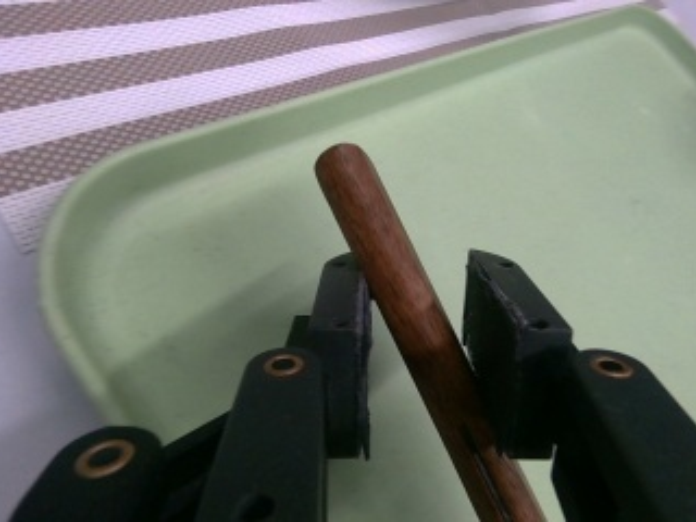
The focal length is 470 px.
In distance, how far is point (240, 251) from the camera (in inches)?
4.91

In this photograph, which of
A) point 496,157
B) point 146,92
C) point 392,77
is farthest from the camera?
point 496,157

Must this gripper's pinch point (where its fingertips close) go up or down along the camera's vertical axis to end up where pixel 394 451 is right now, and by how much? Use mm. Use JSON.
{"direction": "down", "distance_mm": 39}

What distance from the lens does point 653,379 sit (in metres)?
0.064

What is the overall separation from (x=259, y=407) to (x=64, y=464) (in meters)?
0.022

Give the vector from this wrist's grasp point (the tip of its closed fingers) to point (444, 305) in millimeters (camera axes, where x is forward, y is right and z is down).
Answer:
(23, 12, 5)

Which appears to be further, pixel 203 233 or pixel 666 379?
pixel 666 379

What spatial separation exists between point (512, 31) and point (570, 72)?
37 mm

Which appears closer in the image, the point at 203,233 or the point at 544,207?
the point at 203,233

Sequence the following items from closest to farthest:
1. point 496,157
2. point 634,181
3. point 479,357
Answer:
point 479,357 → point 496,157 → point 634,181

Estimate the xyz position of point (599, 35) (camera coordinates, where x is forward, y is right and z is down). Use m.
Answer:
(0.267, 0.147, -0.132)

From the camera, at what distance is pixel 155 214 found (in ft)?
0.396

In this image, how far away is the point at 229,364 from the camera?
111mm

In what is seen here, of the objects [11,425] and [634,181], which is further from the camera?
[634,181]

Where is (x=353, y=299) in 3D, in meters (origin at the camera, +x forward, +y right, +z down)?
(0.082, 0.001, 0.007)

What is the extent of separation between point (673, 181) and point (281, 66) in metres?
0.198

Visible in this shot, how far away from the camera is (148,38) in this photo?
14.8 cm

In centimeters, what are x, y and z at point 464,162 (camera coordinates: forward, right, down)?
(17.3, 4.3, -3.7)

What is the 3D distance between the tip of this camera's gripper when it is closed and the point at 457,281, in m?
0.038

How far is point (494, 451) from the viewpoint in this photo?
8.1 centimetres

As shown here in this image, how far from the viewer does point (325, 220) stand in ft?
0.455

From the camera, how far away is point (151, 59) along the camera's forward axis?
0.145 meters

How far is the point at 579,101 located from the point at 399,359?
0.177m

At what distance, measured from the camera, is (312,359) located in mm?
70

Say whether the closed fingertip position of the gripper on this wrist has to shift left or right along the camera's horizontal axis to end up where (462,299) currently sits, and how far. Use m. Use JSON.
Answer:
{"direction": "right", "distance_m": 0.019}

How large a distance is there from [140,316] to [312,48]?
116 mm

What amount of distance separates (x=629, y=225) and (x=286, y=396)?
18.9 cm
